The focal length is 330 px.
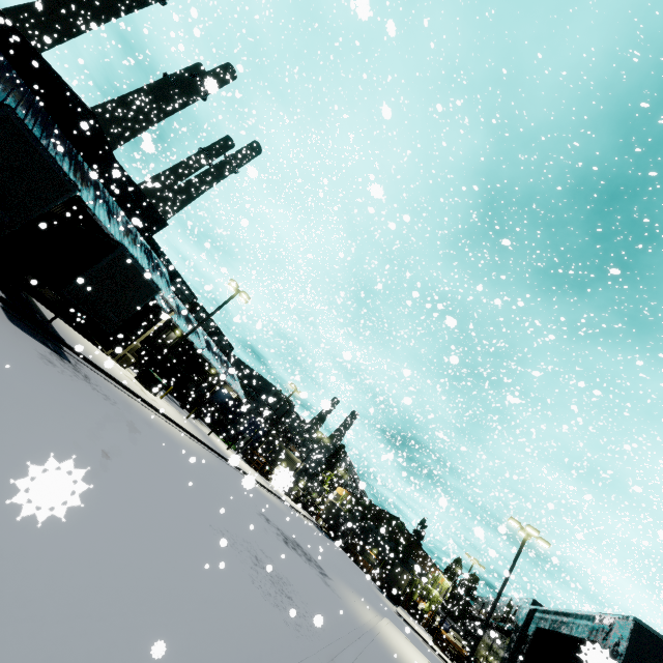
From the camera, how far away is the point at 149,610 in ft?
15.8

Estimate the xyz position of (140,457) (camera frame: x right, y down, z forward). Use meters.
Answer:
(-6.04, 3.97, 10.47)

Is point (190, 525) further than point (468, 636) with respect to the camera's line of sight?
No

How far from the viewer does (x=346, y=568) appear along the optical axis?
33.8m

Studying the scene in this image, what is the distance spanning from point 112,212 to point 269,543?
931 inches

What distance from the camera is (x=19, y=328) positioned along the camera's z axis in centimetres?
1172

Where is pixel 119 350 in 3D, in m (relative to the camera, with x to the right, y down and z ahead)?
(-4.10, 0.37, 6.41)

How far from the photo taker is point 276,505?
30781 mm

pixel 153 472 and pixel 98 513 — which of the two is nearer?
pixel 98 513

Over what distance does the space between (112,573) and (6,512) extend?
166 cm

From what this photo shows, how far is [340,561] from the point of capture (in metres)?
34.1

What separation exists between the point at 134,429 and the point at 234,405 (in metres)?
37.8

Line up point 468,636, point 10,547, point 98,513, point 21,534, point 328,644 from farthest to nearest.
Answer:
point 468,636
point 328,644
point 98,513
point 21,534
point 10,547

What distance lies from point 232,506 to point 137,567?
1080cm

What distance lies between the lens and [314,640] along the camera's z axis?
913cm

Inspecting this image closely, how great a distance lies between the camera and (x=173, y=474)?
11.8m

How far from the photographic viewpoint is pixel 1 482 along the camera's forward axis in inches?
180

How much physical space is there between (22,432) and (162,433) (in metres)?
11.1

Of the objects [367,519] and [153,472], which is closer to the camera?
[153,472]

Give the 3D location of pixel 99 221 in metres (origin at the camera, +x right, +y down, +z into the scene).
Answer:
(-14.13, -6.73, 20.23)

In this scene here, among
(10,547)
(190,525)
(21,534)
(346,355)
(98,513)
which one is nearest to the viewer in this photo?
(346,355)

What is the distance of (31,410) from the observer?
7.15 metres

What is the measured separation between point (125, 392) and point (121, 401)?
101 inches
